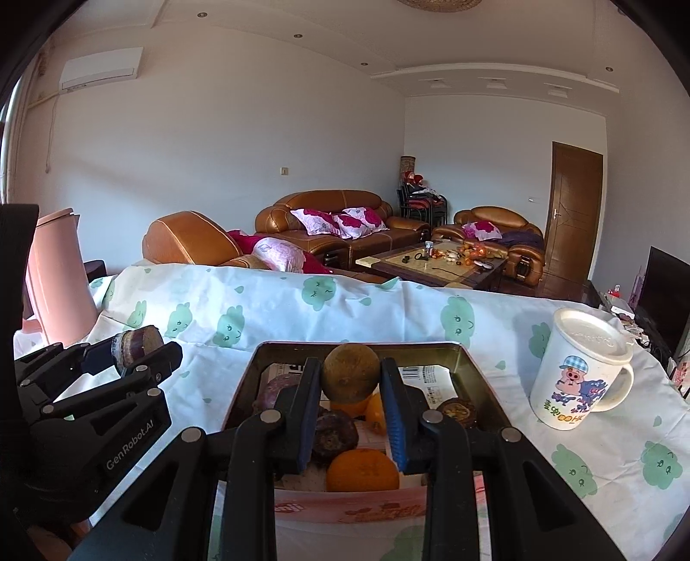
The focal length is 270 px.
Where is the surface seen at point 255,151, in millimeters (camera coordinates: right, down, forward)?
(-951, -1506, 2329)

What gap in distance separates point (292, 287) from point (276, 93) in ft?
9.804

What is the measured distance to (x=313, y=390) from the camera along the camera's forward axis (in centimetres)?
9.4

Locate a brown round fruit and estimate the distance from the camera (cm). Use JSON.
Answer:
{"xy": [350, 378], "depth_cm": 10.7}

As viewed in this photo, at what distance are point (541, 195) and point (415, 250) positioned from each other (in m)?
2.817

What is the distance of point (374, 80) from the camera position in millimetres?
3119

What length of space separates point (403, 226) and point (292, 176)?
1582 millimetres

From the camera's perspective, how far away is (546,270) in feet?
10.792

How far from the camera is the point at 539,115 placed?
2516mm

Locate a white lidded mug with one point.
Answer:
(578,371)

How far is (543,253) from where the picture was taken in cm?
259.7

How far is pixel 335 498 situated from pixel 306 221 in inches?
97.18

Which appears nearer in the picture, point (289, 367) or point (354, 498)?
point (354, 498)

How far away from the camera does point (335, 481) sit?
13.1cm

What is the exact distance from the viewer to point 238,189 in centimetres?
233.2

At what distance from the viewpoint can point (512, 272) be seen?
2.725 m

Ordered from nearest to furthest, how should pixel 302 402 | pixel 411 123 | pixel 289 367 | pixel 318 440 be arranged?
pixel 302 402
pixel 318 440
pixel 289 367
pixel 411 123

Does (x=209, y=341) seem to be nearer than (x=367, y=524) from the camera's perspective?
No

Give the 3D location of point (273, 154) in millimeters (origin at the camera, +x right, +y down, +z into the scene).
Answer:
(-802, -1540, 2490)

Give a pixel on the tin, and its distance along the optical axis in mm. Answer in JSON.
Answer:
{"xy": [476, 374], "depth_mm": 206}
